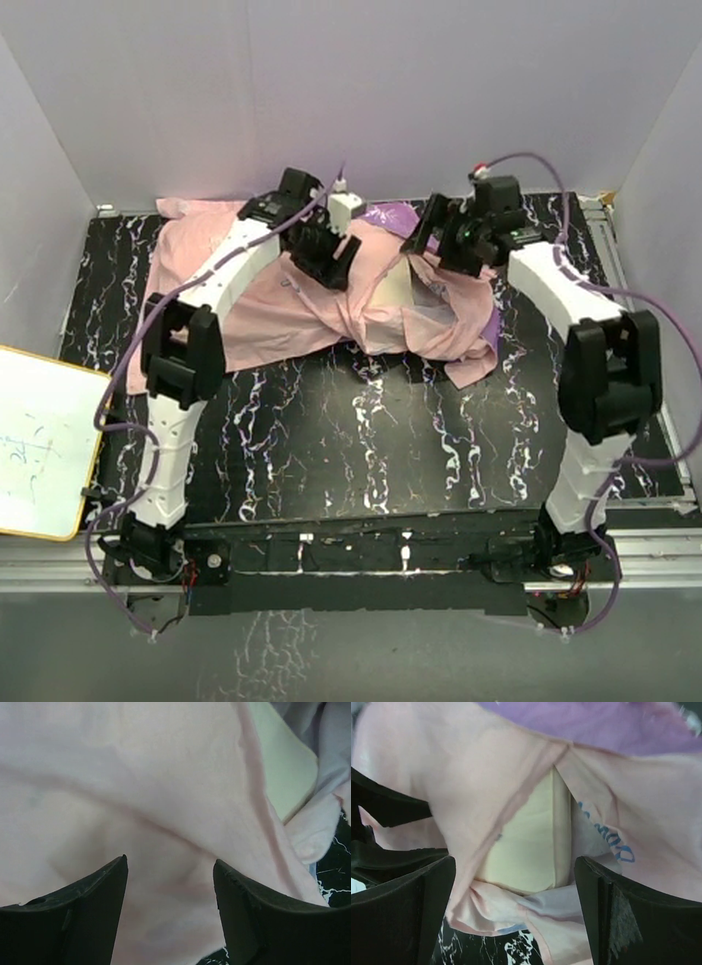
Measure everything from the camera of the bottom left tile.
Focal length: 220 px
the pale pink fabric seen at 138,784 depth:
15.3 centimetres
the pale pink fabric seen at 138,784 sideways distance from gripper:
2.2 centimetres left
